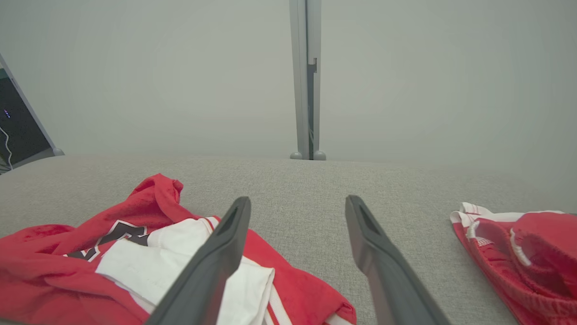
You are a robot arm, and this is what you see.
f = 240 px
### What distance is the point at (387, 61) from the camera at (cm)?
58.6 centimeters

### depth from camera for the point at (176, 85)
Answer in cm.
70.9 centimeters

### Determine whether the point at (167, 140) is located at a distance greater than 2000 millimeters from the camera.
no

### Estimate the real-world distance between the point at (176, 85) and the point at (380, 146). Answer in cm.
62.0 centimeters

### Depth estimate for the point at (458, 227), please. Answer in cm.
25.2 centimeters

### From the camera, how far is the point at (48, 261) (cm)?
18.9 centimeters

